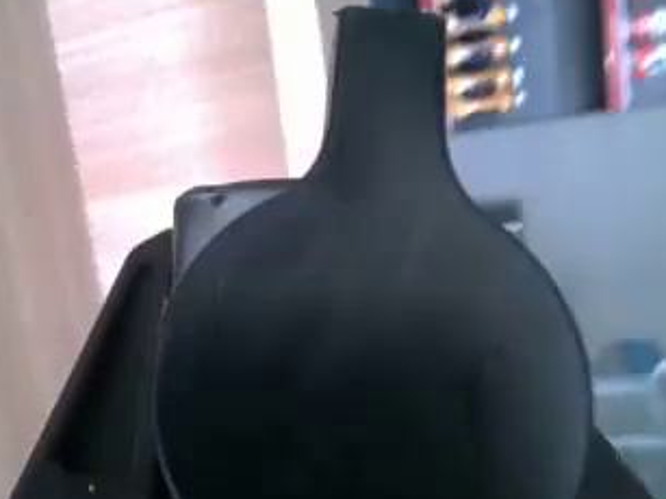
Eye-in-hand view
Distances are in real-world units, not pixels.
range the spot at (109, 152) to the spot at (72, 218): 0.062 m
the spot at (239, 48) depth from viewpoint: 0.540 m
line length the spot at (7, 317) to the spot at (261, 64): 0.265 m
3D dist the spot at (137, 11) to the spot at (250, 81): 0.107 m
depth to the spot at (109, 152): 0.572 m
